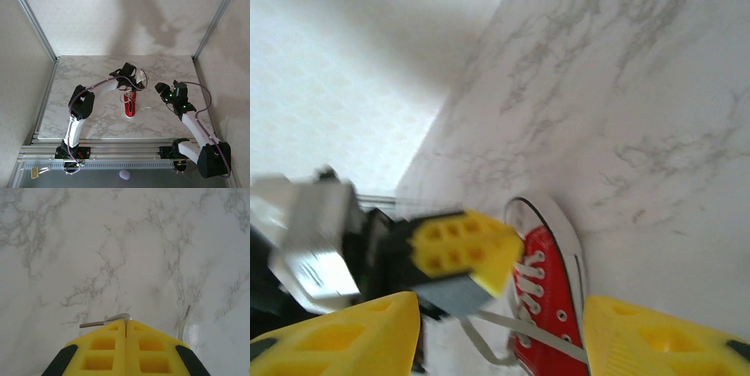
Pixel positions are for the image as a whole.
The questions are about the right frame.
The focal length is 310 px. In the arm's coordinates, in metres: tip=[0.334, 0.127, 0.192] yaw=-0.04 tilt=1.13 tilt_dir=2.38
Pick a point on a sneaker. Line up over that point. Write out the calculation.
Sneaker: pixel (554, 301)
Where the gripper would land: (749, 284)
Offset right in the image ≈ -0.130 m
Offset up in the image ≈ -0.022 m
Image right, in the arm's axes = (cos(yaw), sin(yaw)) = (cos(-0.04), sin(-0.04)) = (0.999, -0.040)
Image up, in the arm's axes = (-sin(yaw), cos(yaw)) = (0.040, 0.999)
Move = offset right × image right + offset up × image up = -0.130 × (0.999, -0.040) + (-0.022) × (0.040, 0.999) = (-0.131, -0.017) m
New position = tip + move = (0.334, 0.127) + (-0.131, -0.017) = (0.203, 0.110) m
Distance to move = √((-0.131)² + (-0.017)²) = 0.132 m
Lined up before the move (within 0.02 m)? 0.132 ≥ 0.02, so no
